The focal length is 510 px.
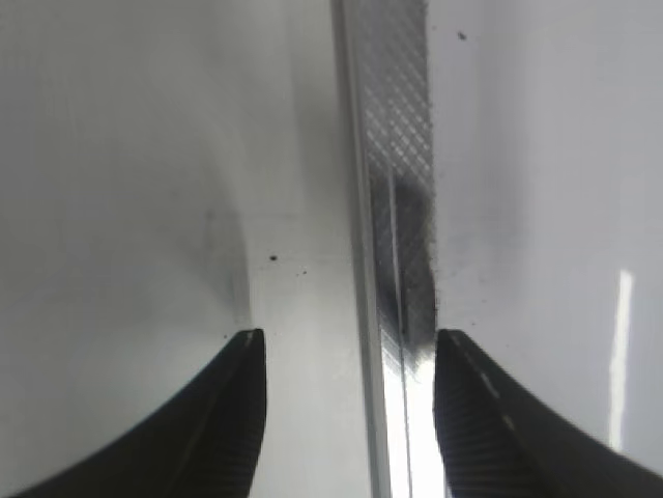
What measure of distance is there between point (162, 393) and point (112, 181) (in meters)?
0.057

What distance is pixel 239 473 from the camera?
9.7 cm

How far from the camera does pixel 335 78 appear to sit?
0.388 ft

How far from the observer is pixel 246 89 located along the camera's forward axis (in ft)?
0.385

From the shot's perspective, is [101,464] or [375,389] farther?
[375,389]

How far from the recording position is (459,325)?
136 mm

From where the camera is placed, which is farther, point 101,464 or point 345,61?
point 345,61

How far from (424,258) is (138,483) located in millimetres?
83

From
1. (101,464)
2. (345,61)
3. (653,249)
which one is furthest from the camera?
(653,249)

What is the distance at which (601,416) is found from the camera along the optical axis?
0.150 metres

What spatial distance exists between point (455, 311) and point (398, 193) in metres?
0.037

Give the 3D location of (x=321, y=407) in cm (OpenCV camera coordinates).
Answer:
(-0.3, 4.8, 14.1)

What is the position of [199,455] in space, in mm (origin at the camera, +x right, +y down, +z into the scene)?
(-18, 31, 72)

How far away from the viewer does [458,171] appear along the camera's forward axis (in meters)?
0.125

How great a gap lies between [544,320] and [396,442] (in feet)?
0.174

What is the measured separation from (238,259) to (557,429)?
7.9cm

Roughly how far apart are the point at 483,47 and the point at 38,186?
0.352 feet

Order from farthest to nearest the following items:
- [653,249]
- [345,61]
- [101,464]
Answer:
[653,249] > [345,61] > [101,464]

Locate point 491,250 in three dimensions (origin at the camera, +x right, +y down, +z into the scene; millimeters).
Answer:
(41, 5, 131)

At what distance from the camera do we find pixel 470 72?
0.394ft

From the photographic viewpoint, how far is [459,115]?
0.400 feet

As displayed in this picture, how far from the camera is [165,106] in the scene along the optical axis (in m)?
0.115
